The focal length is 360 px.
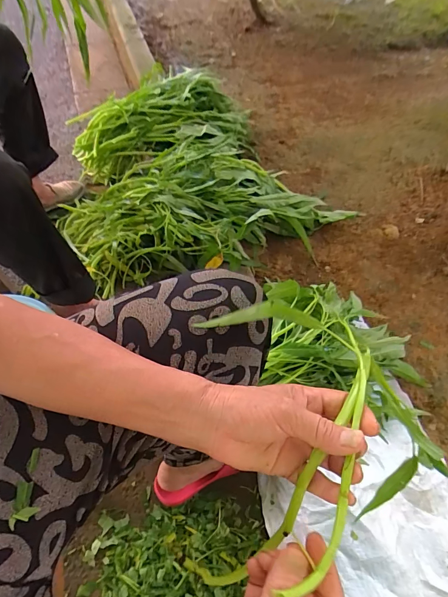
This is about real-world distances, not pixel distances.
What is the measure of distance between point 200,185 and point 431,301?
65.0 cm

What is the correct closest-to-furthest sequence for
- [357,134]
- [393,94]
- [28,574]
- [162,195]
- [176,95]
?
[28,574]
[162,195]
[176,95]
[357,134]
[393,94]

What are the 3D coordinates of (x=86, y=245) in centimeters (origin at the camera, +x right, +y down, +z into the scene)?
(-37.6, -13.0, 98.7)

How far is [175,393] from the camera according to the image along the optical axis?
0.878ft

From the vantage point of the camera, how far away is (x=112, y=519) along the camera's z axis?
0.616m

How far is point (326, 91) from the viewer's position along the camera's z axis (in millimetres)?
1576

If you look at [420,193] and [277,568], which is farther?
[420,193]

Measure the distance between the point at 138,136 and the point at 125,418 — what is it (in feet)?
3.319

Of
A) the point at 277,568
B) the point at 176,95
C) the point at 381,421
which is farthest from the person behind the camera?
the point at 176,95

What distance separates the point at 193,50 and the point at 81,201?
0.989 m

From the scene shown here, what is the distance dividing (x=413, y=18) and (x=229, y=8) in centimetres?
89.7

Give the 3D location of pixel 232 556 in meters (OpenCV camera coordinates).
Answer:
(0.015, 0.473, 0.581)

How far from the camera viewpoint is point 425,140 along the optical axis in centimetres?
130.4

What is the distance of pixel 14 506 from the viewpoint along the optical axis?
0.884ft

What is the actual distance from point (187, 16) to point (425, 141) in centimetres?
114.4

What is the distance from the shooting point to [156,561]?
0.565 meters

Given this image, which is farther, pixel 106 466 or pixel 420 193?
pixel 420 193

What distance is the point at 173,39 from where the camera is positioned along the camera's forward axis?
1.683 meters

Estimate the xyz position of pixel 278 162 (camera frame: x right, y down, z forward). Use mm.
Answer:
(169, -415, 1225)

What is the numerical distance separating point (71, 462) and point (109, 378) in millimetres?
96

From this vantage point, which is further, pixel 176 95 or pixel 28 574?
pixel 176 95

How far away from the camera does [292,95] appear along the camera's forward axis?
1.568 m

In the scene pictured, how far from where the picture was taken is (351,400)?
275 millimetres
